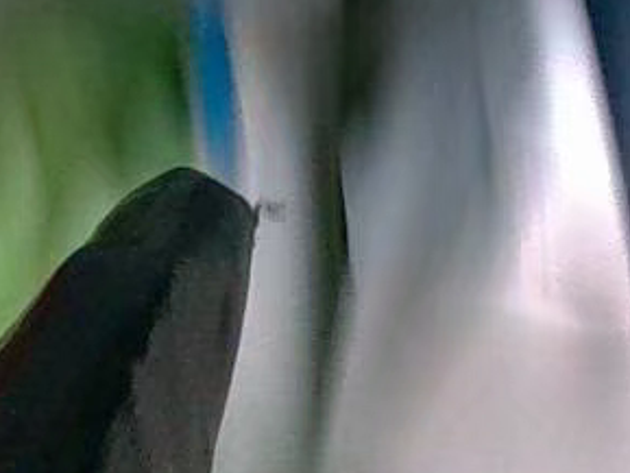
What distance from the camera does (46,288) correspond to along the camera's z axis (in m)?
0.077

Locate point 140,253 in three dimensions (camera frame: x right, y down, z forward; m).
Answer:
(-0.015, 0.001, 0.080)

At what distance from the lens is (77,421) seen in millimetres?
64

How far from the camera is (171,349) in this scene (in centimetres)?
7.7

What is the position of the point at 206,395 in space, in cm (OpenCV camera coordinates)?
(-1.1, 1.6, 9.2)

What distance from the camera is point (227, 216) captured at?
0.095m

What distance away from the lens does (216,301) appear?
93mm

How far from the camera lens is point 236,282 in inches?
3.94

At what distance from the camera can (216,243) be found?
3.56 inches

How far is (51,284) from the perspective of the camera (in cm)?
7.7

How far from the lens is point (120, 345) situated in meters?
0.069
